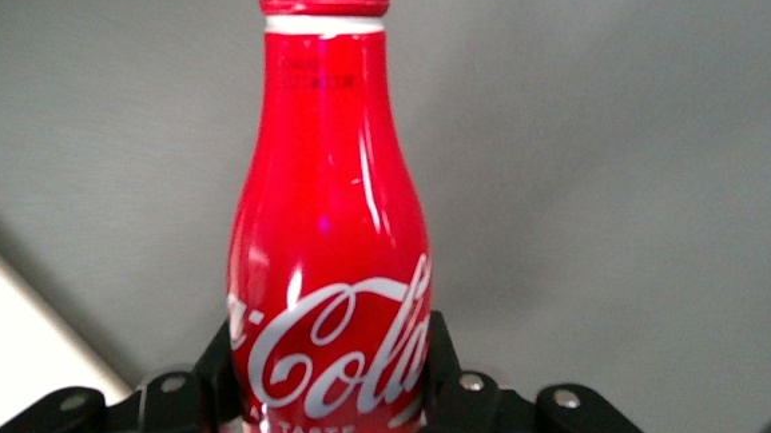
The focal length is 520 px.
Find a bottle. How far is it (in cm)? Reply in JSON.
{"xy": [330, 253], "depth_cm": 10.3}
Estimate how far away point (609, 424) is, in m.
0.09
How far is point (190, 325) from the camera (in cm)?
26.5
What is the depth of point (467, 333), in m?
0.27
